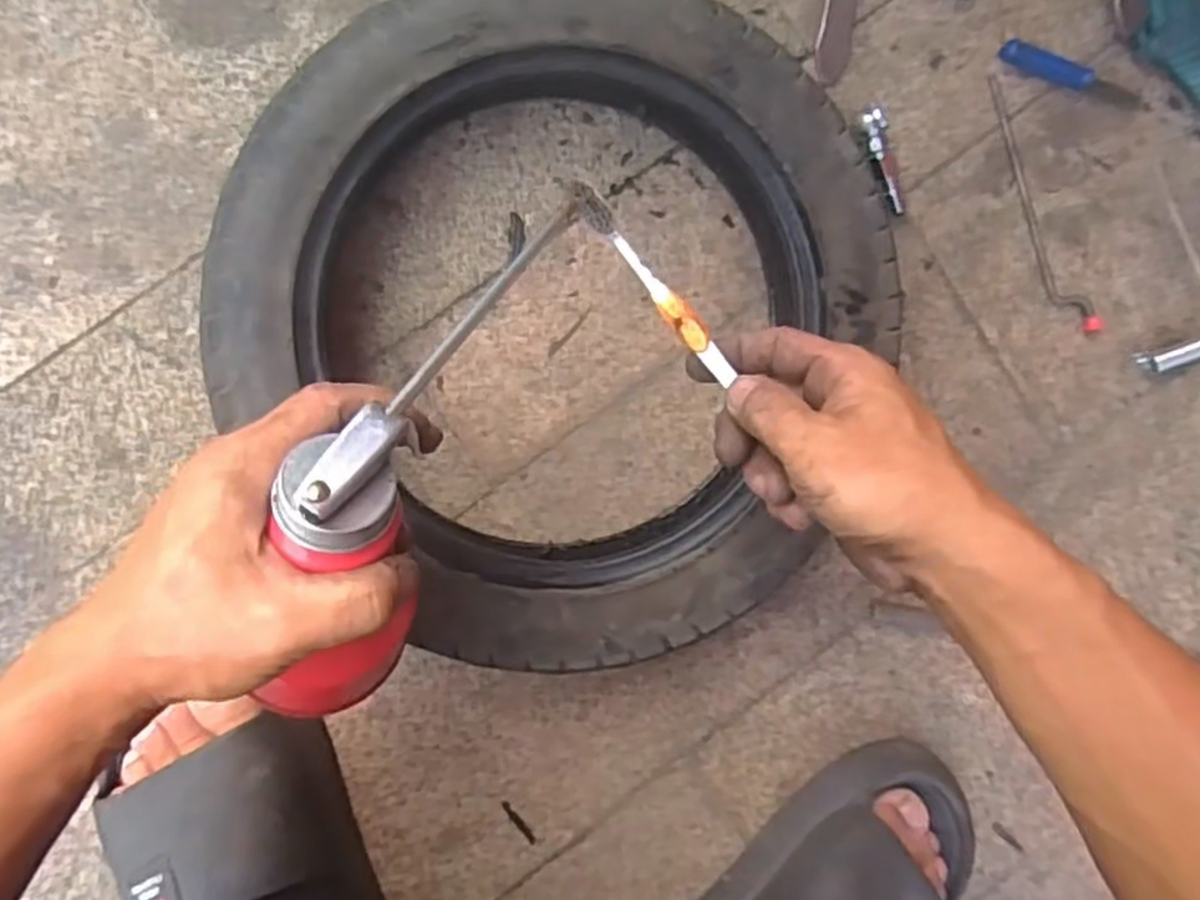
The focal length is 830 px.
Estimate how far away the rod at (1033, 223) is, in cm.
51.5
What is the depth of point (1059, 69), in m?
0.504
